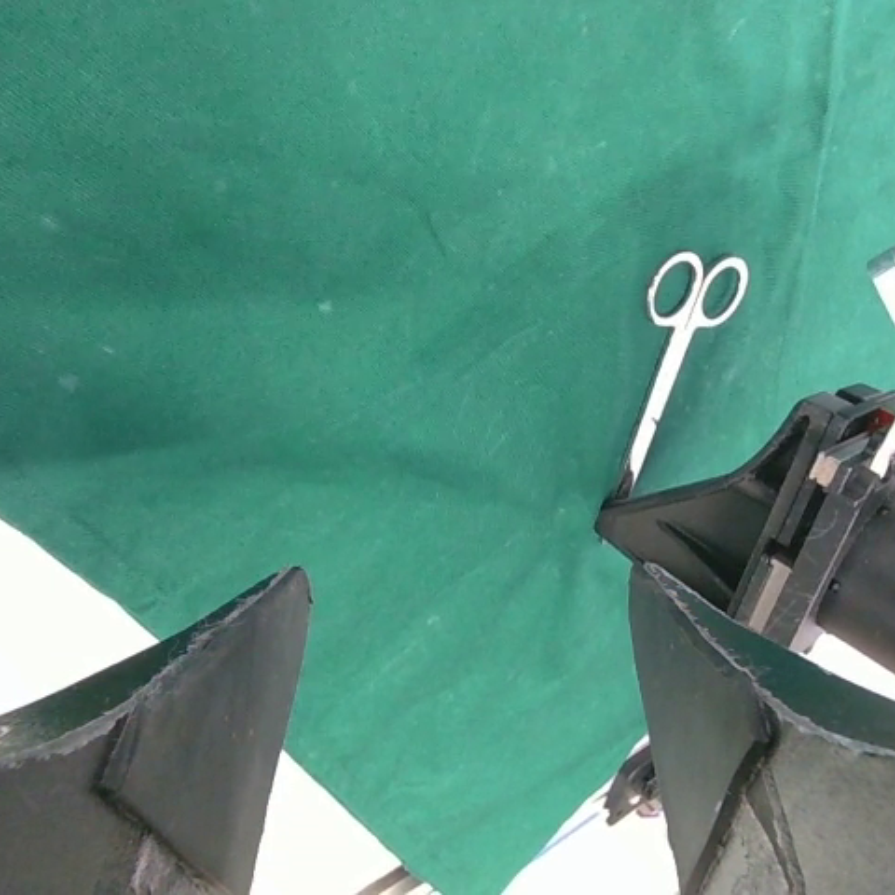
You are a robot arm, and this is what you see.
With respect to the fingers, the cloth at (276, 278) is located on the left.
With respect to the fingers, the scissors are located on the right.
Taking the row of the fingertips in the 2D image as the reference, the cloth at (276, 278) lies above it.
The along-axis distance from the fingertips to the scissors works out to 6 inches.
